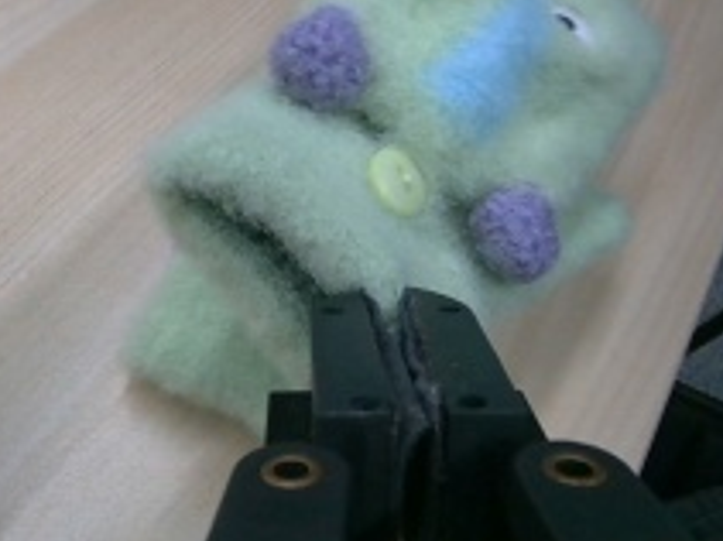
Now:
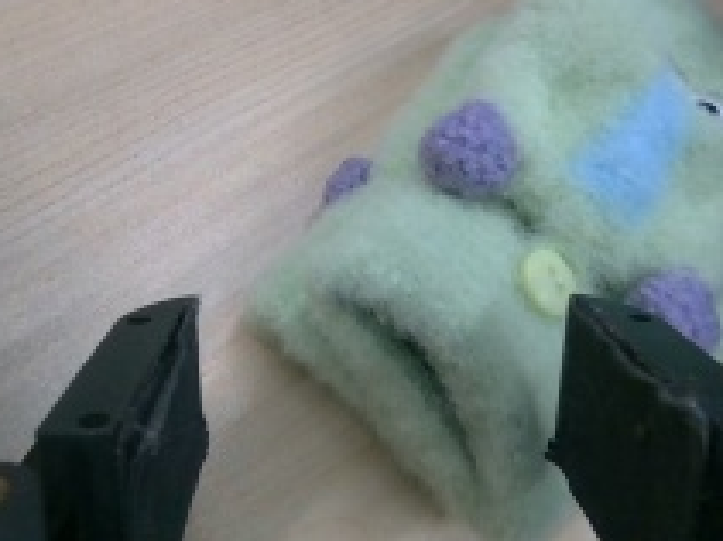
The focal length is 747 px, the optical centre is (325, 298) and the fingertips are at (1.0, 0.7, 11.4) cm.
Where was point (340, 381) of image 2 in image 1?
[220, 393]
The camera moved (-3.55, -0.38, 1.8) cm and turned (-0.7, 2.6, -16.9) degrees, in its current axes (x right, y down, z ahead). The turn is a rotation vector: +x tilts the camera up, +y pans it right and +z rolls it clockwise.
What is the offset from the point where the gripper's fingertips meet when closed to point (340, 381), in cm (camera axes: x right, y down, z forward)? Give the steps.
In image 1: (220, 393)
Lens distortion: small
Without the rotation = (220, 393) rotated by (0.7, -2.6, 16.9) degrees = (164, 345)
Parallax in x = 164 − 340 = -176 px
Pixels from centre = 164 − 325 = -161 px
Depth = (focal length × move right − pixels from centre × move ahead) / parallax = (747 × (-3.55) − (-161) × 1.8) / (-176) = (-2651.85 − (-289.8)) / (-176) = -2362.05 / (-176) = 13.4 cm
Right of the camera = (x − centre x) × depth / focal length = (340 − 325) × 13.4 / 747 = 0.3 cm
Down from the camera = (y − centre y) × depth / focal length = (381 − 298) × 13.4 / 747 = 1.5 cm
From the fingertips = (right, down, depth) − fingertips = (0.3, 1.5, 13.4) − (1.0, 0.7, 11.4) = (-0.7, 0.8, 2.0) cm
Between the fingers? no
